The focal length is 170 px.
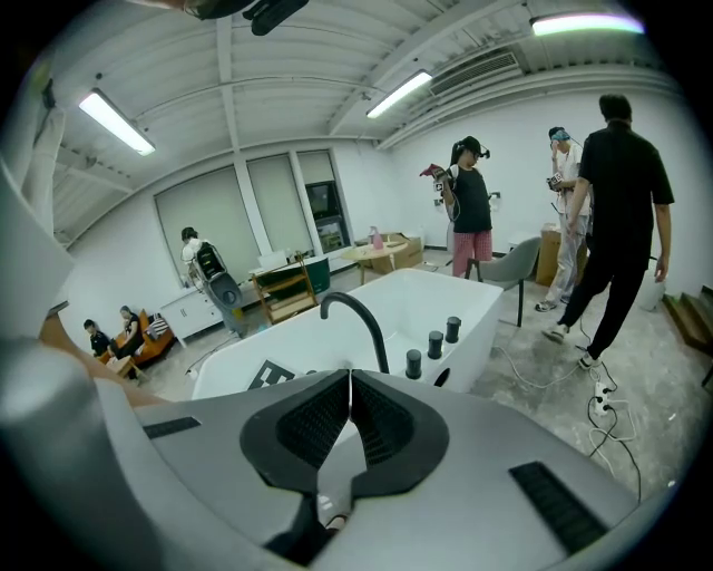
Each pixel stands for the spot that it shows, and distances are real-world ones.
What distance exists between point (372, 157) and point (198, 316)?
14.362 ft

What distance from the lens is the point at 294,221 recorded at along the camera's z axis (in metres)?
2.86

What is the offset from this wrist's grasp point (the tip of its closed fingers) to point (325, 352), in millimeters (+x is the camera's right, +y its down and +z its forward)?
(-172, 358, 884)

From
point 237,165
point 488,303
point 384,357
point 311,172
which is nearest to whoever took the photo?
point 384,357

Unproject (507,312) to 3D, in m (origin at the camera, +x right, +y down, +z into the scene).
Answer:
(1.398, 0.242, 1.223)

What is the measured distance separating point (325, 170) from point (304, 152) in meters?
0.53

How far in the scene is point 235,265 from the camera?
256.4 centimetres

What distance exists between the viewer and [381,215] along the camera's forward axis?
3532mm

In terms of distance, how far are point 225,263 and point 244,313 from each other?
0.93 meters

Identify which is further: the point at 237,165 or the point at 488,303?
the point at 237,165

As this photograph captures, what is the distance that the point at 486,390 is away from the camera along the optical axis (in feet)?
2.41

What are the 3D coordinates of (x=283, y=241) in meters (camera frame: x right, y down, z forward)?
(-1.290, -0.813, 2.859)

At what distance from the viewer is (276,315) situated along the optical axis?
2.07 m

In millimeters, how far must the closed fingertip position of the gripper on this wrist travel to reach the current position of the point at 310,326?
904

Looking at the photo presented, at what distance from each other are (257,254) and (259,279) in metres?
0.95

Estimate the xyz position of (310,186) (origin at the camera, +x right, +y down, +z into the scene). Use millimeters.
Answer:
(-838, -1872, 2843)

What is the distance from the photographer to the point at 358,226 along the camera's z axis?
3.35 metres

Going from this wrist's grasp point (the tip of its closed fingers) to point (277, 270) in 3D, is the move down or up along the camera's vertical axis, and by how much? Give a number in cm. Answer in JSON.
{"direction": "up", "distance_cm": 26.0}

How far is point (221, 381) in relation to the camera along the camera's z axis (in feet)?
2.27

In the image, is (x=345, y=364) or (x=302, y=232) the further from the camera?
(x=302, y=232)

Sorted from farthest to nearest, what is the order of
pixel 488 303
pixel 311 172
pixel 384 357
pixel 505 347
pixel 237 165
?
pixel 311 172, pixel 237 165, pixel 505 347, pixel 488 303, pixel 384 357

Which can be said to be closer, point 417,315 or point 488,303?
point 488,303

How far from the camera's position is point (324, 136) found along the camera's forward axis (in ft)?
7.85

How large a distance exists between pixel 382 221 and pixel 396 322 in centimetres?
292.4

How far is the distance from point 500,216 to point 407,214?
200.9 cm

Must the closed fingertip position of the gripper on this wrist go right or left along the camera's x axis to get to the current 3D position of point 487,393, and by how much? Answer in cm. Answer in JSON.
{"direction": "right", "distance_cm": 76.7}

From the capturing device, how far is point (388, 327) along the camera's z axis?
1.20 metres
